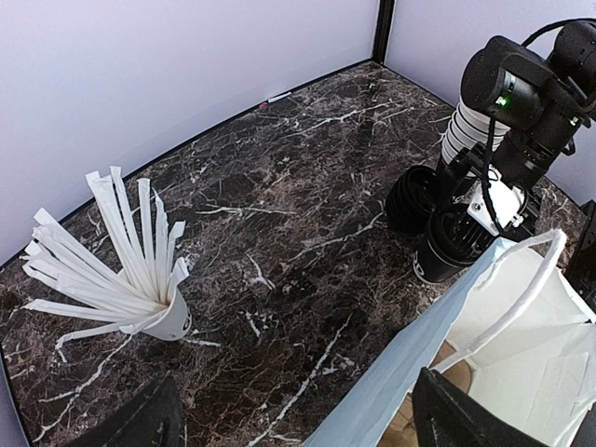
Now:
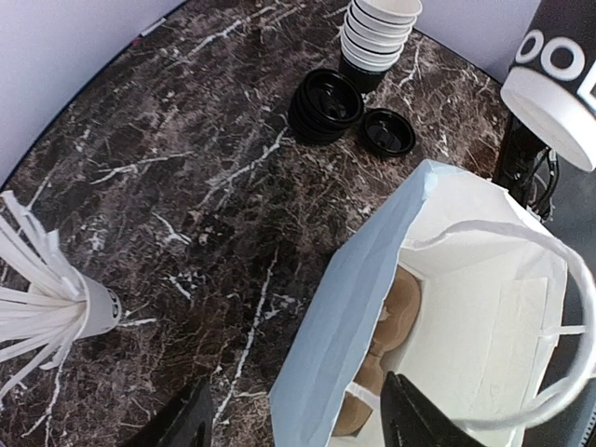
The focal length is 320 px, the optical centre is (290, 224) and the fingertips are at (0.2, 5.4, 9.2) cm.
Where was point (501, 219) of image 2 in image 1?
[557, 301]
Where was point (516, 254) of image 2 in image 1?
[565, 336]
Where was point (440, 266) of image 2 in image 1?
[495, 353]
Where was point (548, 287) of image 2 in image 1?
[589, 360]
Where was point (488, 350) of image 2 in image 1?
[527, 418]
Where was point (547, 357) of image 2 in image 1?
[580, 417]
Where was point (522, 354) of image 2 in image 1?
[558, 417]
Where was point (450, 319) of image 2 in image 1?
[495, 399]
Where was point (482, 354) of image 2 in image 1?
[521, 422]
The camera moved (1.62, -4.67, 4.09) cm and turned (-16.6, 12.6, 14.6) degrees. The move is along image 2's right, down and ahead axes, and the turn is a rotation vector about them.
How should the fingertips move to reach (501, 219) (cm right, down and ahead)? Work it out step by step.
Same point in image 1: (557, 301)
Lens distortion: large, but it has little effect on this depth
Corrected for the turn = (557, 301) rotated by (16.6, -12.6, -14.6) degrees = (453, 152)
Shift in y = 152 - 219 = -67 px
Pixels from centre = 152 - 224 = -72 px
Depth = (focal length * move down - pixels from centre * move ahead) / shift = (320 * (-4.67) - (-72) * 4.09) / (-67) = (-1494.4 - (-294.48)) / (-67) = -1199.92 / (-67) = 17.9 cm
Right of the camera: about 13.9 cm
Down from the camera: about -0.4 cm
Offset = (right, down, depth) - fingertips = (13.9, -0.4, 17.9) - (0.2, 5.4, 9.2) = (13.7, -5.8, 8.7) cm
Would closing now pinch that exact spot? no
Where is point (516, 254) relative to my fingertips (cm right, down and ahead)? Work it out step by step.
Same point in image 1: (565, 336)
Lens distortion: too large to triangulate
Depth: about 19.9 cm
Right of the camera: about 17.1 cm
Down from the camera: about 2.3 cm
Offset = (right, down, depth) - fingertips = (17.1, 2.3, 19.9) - (0.2, 5.4, 9.2) = (16.9, -3.1, 10.7) cm
Would closing now pinch that exact spot? no
